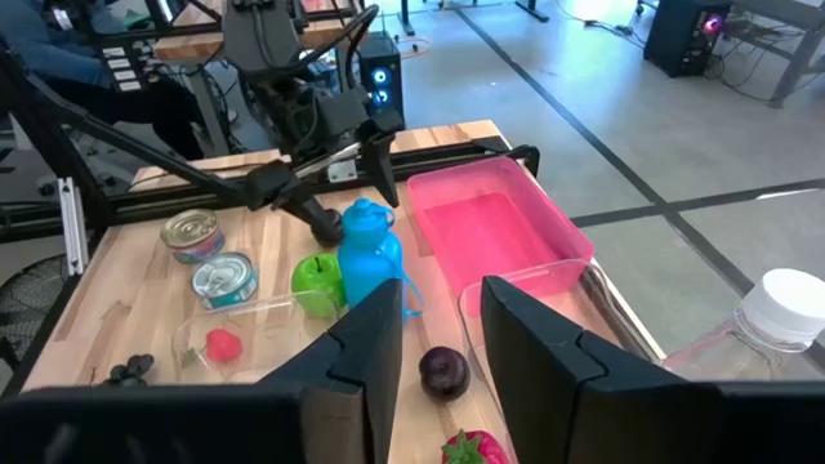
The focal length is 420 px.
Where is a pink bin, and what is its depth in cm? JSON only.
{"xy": [496, 230], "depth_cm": 67.7}
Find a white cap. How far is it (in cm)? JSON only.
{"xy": [783, 304], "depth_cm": 19.3}
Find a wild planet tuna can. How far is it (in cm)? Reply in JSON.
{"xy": [194, 239], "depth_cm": 63.0}
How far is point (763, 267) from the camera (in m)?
1.716
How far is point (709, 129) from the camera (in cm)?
258.6
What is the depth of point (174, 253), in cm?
63.7
